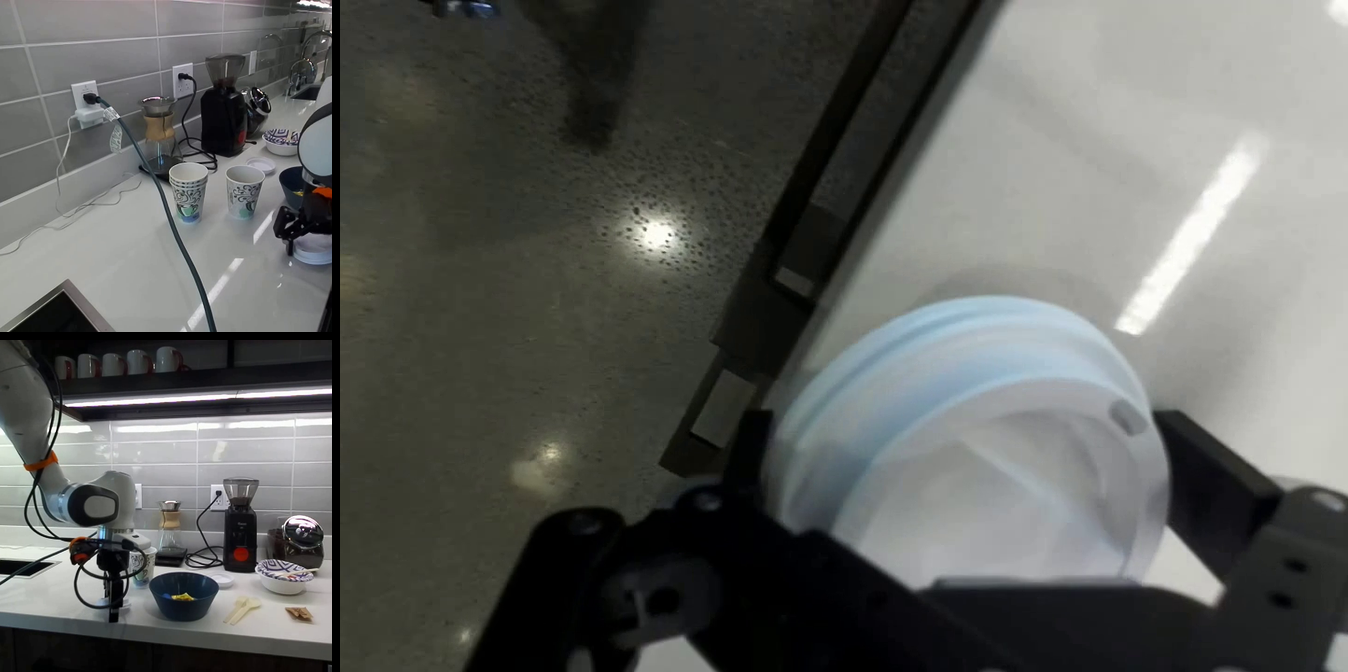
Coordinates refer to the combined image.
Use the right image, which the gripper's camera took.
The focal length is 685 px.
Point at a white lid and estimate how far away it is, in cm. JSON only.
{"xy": [968, 458], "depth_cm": 14.4}
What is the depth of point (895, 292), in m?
0.154
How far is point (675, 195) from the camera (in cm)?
104.1
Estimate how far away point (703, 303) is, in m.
1.079
